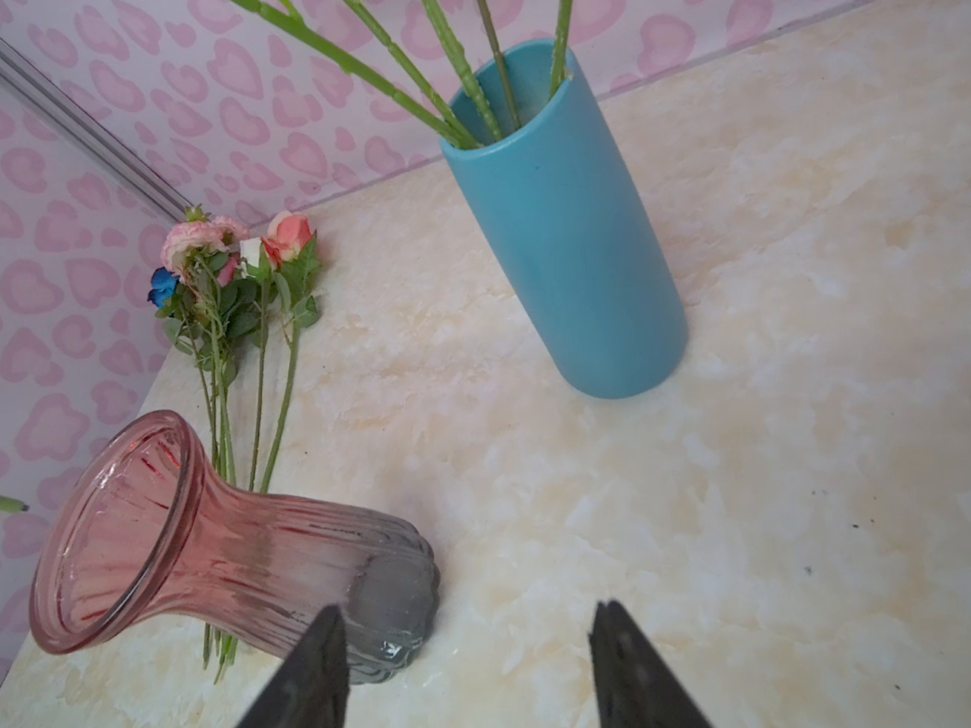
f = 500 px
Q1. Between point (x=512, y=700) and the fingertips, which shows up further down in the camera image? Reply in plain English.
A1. Point (x=512, y=700) is further down in the camera image.

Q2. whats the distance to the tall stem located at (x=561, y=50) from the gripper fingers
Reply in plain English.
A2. 19.9 cm from the fingertips.

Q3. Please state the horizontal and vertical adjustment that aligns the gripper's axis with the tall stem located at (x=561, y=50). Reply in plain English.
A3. The in-plane displacement from the gripper axis to the tall stem located at (x=561, y=50) amounts to 4.2 cm right and 9.7 cm up.

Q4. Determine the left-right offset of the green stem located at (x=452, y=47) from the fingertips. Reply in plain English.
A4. 0.3 cm left, more or less.

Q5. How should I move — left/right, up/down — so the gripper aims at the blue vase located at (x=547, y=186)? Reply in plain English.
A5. 4.0 cm right and 4.7 cm up to line up with the blue vase located at (x=547, y=186).

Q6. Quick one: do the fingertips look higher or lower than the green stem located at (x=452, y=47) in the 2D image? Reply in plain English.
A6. The fingertips are lower in the 2D image.

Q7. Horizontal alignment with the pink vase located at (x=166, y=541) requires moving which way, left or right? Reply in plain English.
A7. I'd say left.

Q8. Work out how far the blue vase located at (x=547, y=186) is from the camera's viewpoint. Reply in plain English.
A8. Looks like 22.7 cm.

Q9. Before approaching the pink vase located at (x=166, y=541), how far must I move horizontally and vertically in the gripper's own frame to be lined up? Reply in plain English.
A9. The sideways and vertical offset from the gripper's axis to the pink vase located at (x=166, y=541) is 11.6 cm left and 6.5 cm down.

